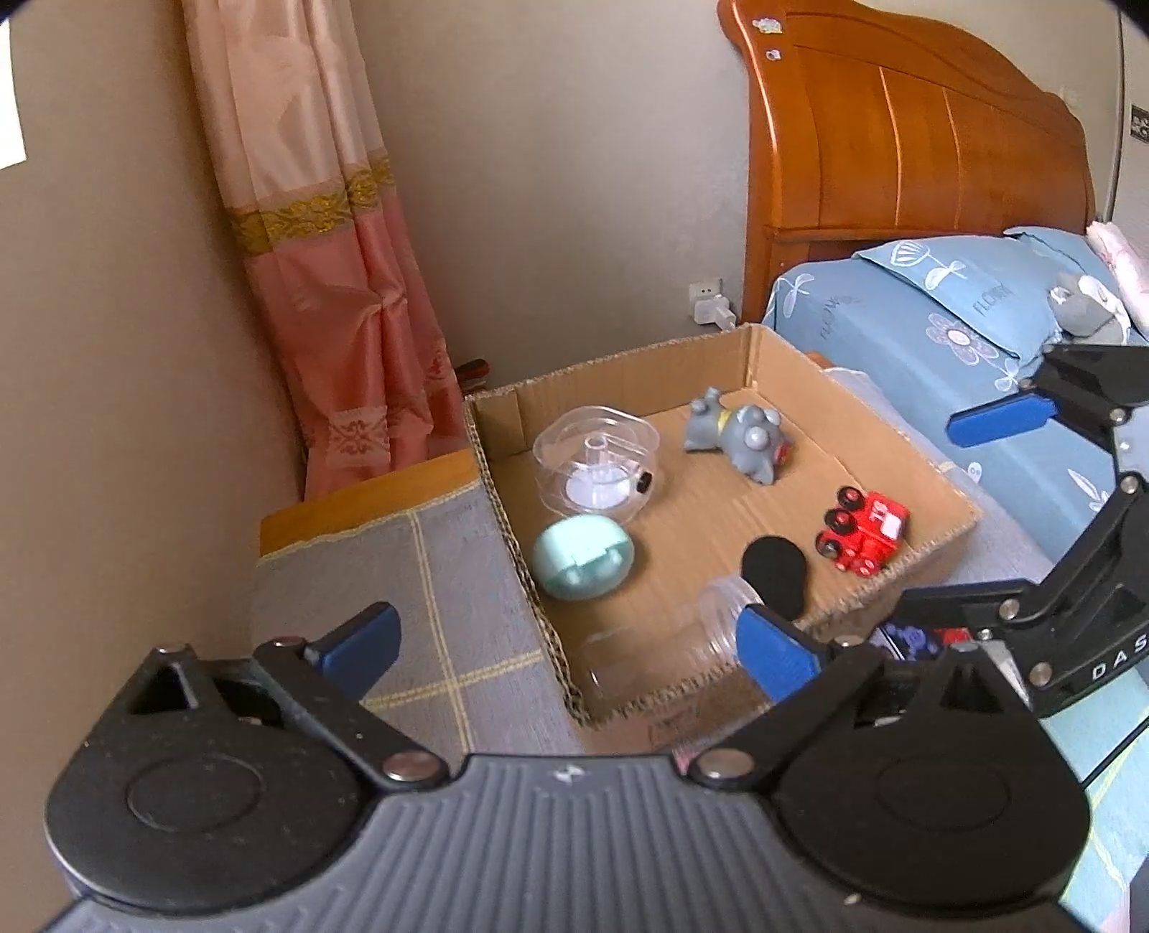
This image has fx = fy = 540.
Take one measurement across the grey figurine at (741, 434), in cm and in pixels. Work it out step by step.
Actual span ≈ 7.5 cm
Opposite edges: (690, 412), (788, 455)
Apparent span = √((788 - 690)² + (455 - 412)²) = 107 px
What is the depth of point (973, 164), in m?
0.889
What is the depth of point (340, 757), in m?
0.062
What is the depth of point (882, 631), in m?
0.251
